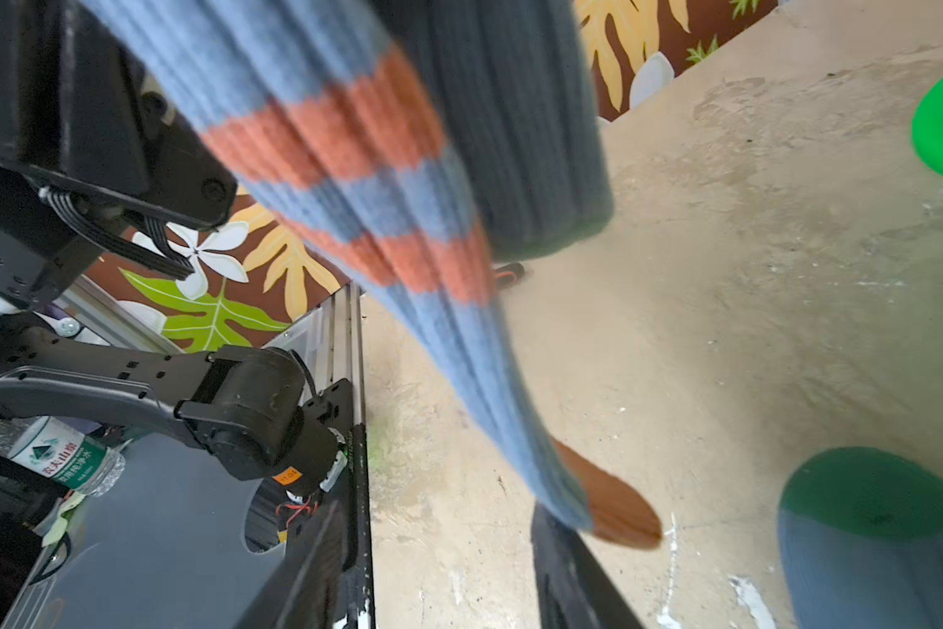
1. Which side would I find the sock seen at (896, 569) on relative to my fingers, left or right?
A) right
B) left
A
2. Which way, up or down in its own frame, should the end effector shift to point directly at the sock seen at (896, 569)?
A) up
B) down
B
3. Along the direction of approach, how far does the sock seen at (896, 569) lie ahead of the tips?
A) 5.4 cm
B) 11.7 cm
A
